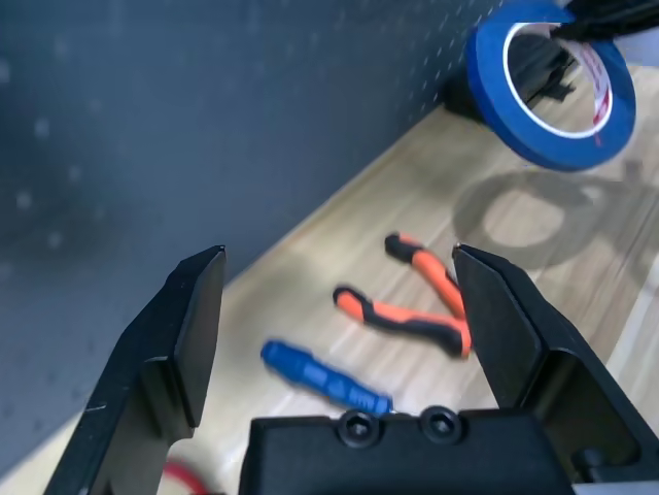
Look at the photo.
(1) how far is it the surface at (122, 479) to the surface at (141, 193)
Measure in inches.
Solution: approx. 7.0 in
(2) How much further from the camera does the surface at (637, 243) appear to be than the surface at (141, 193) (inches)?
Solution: approx. 3.3 in
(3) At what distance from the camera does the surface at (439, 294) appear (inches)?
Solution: approx. 11.3 in
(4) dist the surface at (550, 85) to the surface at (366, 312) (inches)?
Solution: approx. 14.6 in
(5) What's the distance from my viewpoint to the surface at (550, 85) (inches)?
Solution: approx. 18.0 in
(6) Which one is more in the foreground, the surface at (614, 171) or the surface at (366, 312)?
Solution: the surface at (366, 312)
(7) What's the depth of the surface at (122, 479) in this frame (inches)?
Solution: approx. 2.7 in
